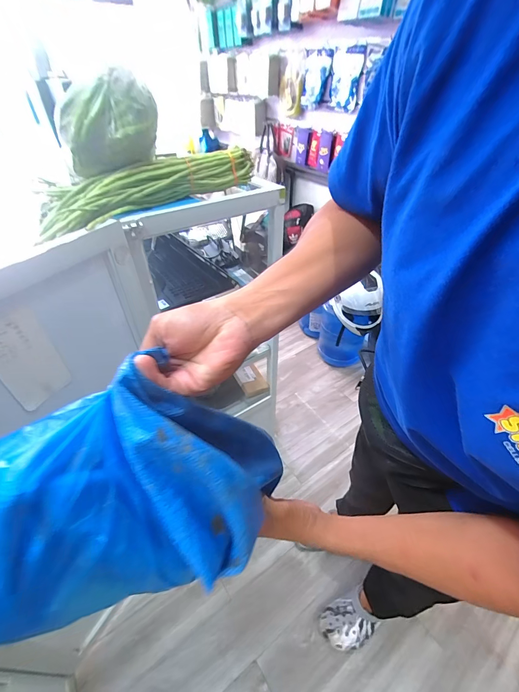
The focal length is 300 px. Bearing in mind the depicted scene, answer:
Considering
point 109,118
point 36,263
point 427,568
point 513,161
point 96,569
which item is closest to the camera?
point 513,161

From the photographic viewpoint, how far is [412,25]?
0.186 meters

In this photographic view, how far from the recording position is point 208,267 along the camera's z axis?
2.981ft

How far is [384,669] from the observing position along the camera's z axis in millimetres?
858

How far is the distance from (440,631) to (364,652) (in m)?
0.238

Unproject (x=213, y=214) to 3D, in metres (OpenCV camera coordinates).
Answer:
(-0.098, -0.285, 0.658)

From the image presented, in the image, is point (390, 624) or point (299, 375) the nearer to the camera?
point (390, 624)

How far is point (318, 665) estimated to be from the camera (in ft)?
2.859

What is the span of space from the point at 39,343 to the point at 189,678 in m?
1.002

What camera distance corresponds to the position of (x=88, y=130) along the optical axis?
49.0 centimetres

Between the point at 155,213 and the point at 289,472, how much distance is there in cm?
112.3

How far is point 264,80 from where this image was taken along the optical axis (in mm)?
1870

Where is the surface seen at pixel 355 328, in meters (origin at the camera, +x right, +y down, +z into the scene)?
(0.455, -0.083, 1.445)

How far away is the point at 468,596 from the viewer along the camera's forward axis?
0.317m

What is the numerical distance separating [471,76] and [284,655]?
1.276 metres

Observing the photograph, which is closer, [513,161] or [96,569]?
[513,161]

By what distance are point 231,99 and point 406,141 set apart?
2195mm

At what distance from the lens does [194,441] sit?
0.267 meters

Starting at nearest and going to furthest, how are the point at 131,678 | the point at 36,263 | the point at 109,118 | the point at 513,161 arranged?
the point at 513,161 → the point at 36,263 → the point at 109,118 → the point at 131,678

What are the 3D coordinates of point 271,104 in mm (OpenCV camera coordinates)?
(71, -1405, 1774)

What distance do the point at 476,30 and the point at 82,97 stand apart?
1.859ft

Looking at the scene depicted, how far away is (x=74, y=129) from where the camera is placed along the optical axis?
0.482 meters

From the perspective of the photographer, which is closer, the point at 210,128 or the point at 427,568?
the point at 427,568
